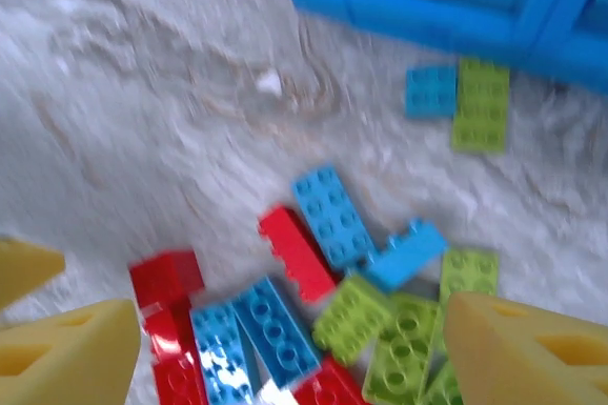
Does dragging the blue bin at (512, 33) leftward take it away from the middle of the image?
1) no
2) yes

1)

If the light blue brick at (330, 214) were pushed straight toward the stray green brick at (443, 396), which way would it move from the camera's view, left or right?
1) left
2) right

2)

